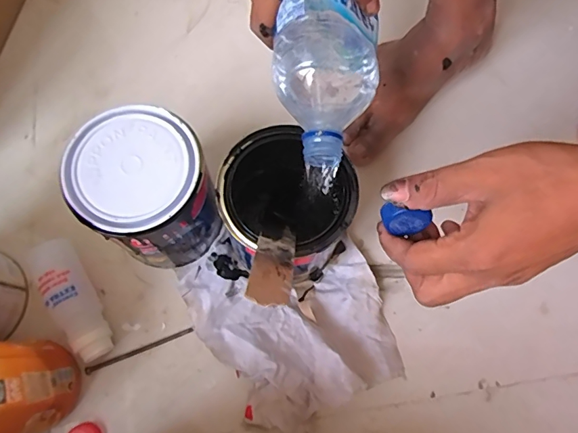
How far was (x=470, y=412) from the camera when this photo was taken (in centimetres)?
41.7

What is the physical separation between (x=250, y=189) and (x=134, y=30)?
26.6 centimetres

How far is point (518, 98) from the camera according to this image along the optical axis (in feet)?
1.709

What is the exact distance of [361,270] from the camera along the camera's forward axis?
44.0 centimetres

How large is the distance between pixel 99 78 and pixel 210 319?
1.021ft

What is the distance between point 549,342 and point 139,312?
0.407 metres

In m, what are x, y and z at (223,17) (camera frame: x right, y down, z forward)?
(-0.081, -0.243, 0.538)

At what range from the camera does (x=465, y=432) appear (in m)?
0.412

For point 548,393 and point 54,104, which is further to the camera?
point 54,104

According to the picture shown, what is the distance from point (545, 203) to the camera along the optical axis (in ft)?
0.752

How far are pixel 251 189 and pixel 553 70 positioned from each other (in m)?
0.398

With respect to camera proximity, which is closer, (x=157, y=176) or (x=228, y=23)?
(x=157, y=176)

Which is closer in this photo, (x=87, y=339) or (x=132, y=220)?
(x=132, y=220)

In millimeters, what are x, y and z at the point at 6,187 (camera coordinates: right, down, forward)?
(-301, -31, 469)

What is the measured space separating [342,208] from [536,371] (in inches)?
10.71

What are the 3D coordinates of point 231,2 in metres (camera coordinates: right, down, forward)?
(-0.071, -0.264, 0.544)

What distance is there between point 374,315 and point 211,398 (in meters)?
0.173

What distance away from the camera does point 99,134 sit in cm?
34.6

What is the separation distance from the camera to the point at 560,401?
1.392ft

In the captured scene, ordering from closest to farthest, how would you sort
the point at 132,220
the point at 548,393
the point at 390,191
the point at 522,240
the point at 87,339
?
the point at 522,240, the point at 390,191, the point at 132,220, the point at 87,339, the point at 548,393

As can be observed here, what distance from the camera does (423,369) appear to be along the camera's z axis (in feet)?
1.388

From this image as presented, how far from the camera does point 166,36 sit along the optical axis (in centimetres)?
52.7

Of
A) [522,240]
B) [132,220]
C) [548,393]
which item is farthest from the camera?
[548,393]
